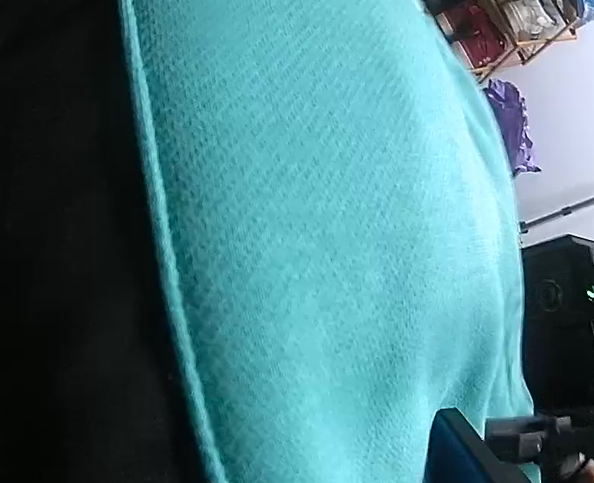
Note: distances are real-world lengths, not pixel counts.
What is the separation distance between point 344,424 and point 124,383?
0.122 feet

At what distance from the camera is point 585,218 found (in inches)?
48.87

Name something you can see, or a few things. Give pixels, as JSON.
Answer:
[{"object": "black panel", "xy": [70, 297]}]

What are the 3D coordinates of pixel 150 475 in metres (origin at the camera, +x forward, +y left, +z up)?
(0.061, 0.021, -0.034)

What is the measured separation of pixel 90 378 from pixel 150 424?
1.1 centimetres

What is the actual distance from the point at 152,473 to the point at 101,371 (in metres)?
0.017

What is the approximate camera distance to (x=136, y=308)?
0.066 metres

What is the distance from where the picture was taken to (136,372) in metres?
0.064

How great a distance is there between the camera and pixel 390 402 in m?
0.086

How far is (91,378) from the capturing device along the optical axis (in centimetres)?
6.2

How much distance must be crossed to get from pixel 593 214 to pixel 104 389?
1488 mm

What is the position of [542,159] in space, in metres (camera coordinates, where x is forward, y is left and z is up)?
(1.272, -0.737, 0.253)

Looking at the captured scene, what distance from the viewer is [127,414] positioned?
62mm

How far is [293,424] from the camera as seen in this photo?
0.069 m

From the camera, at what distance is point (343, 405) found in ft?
0.253
